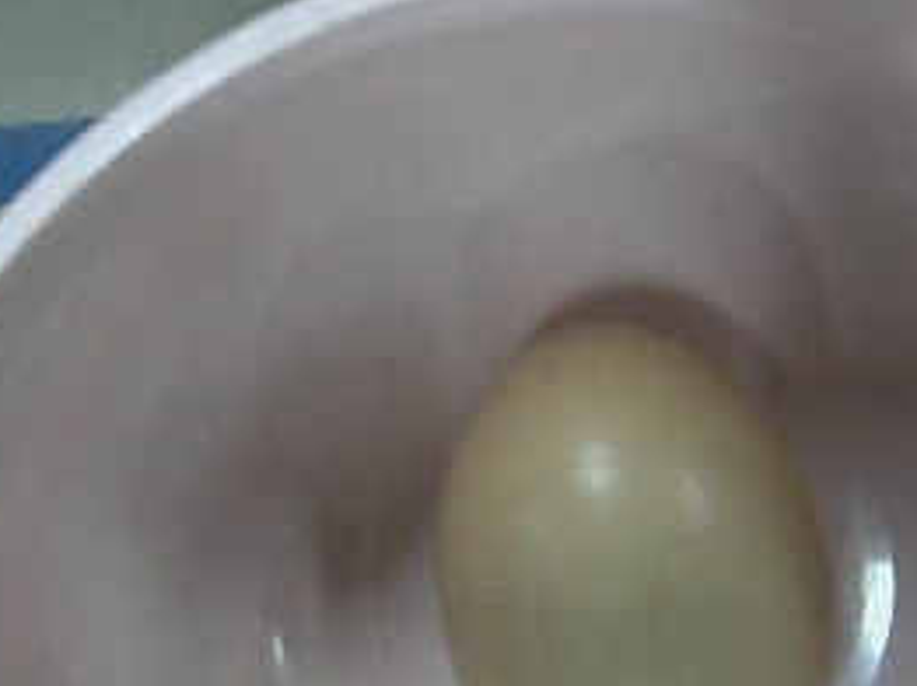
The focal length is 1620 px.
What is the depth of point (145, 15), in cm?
19.9
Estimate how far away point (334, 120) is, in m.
0.151
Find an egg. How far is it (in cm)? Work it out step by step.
Position in the image: (635, 579)
Edges: (446, 636), (820, 543)
Span in the image = √((820 - 446)² + (636 - 543)²) = 385 px
Real span ≈ 4.2 cm
Distance from the camera = focal length · real span / span in the image = 1620 · 4.2 / 385 = 17.7 cm
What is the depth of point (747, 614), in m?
0.169
